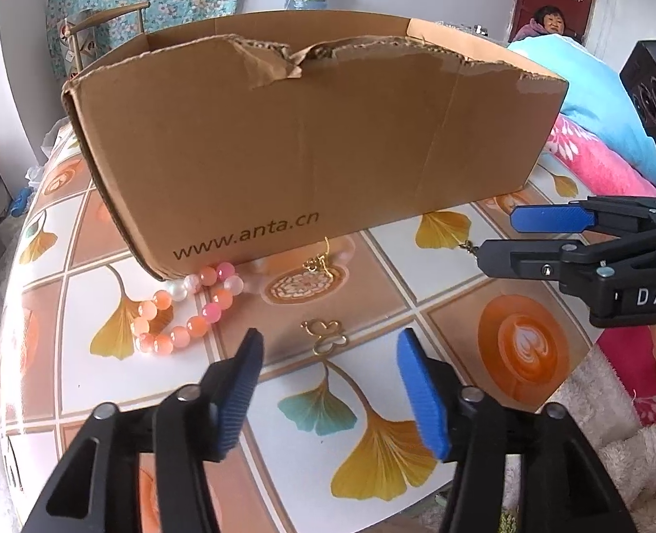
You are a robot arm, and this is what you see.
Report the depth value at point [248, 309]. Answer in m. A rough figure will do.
0.13
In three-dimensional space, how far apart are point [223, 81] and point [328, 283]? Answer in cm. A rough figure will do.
10
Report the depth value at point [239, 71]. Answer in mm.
76
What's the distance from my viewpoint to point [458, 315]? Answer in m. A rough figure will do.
0.14
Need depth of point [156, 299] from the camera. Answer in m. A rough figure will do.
0.12
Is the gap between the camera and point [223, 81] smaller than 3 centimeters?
no
